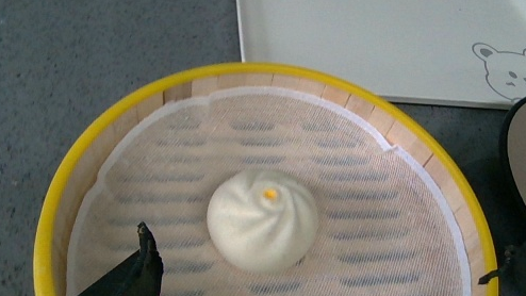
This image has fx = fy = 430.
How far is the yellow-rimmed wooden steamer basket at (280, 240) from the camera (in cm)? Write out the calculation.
Actual span ~ 21.0 cm
Edges: (36, 240), (490, 240)
Apparent span = 490 - 36 = 454 px
Distance from the camera = focal length * actual span / apparent span = 430 * 21.0 / 454 = 19.9 cm
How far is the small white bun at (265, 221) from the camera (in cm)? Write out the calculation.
Actual span ~ 5.6 cm
Edges: (206, 218), (317, 224)
Apparent span = sqrt((317 - 206)**2 + (224 - 218)**2) = 111 px
Distance from the camera = focal length * actual span / apparent span = 430 * 5.6 / 111 = 21.7 cm
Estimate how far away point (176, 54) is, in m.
0.347
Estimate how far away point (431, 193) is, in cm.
25.7
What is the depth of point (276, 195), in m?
0.210
